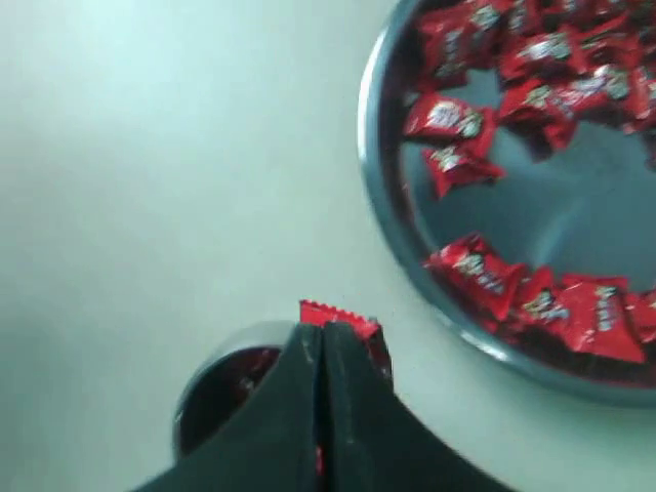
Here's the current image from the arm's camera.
### Need depth of the surface at 529,196 from the camera.
The camera is 26.6 cm from the surface at 529,196.

### Tell me the distance from the camera to the bowl at 372,154. It may not be in the frame, in which case answer 'not visible'.
Roughly 23.0 cm.

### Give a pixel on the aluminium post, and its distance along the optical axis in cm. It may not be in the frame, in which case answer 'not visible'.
not visible

